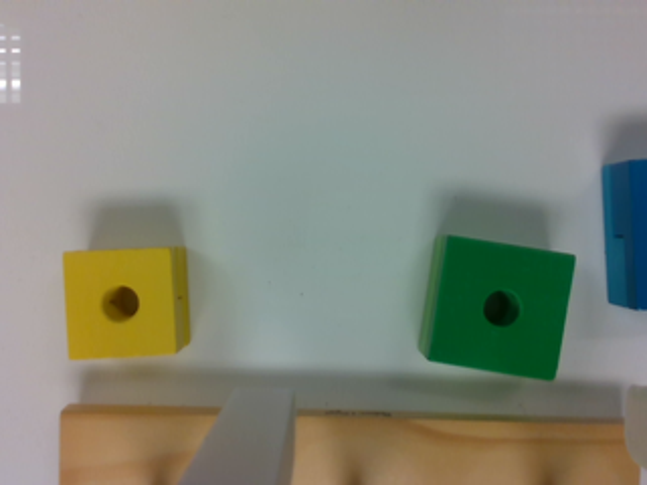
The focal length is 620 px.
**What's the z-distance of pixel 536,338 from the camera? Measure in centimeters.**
27.7 cm

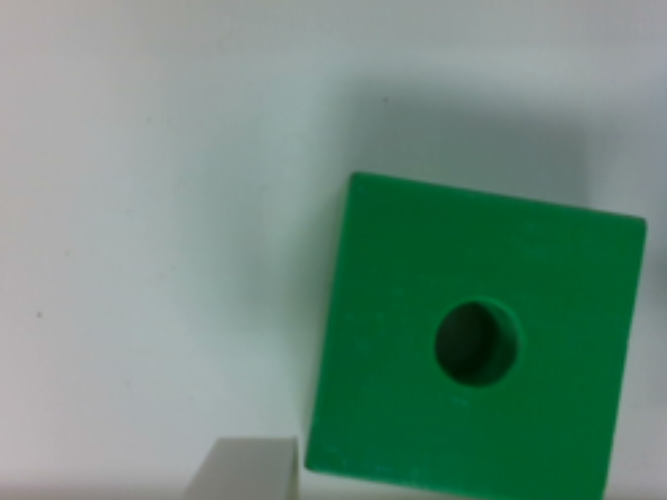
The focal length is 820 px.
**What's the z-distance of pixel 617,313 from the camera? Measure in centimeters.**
15.7 cm

